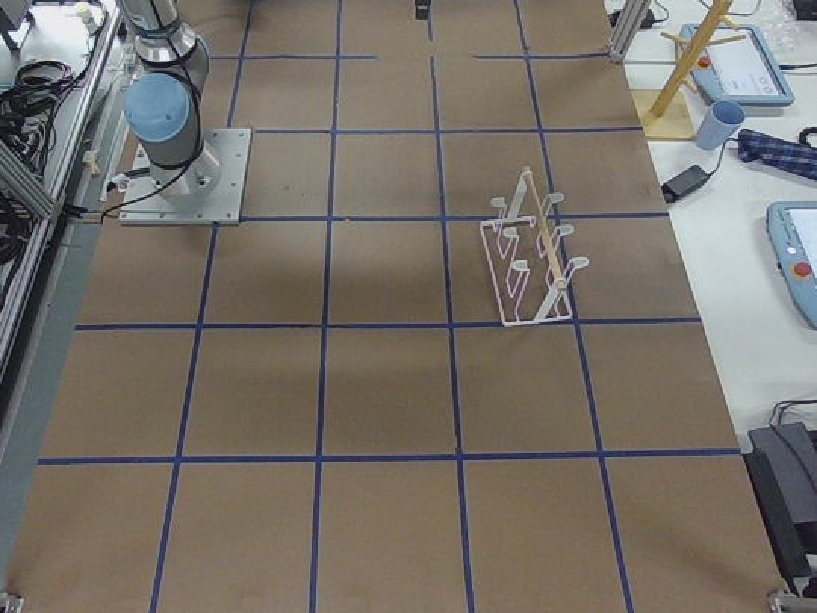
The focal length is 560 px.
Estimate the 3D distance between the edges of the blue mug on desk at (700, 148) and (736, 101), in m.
0.125
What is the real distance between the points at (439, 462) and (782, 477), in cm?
56.7
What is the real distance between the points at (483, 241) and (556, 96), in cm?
45.6
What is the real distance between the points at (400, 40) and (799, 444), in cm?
120.0
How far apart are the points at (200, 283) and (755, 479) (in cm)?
104.1
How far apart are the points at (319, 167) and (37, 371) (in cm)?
131.2
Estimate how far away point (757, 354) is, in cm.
110.6
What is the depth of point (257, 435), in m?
0.963
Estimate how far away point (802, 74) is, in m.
1.481
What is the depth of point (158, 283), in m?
1.107
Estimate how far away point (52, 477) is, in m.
0.932
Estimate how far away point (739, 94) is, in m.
1.388
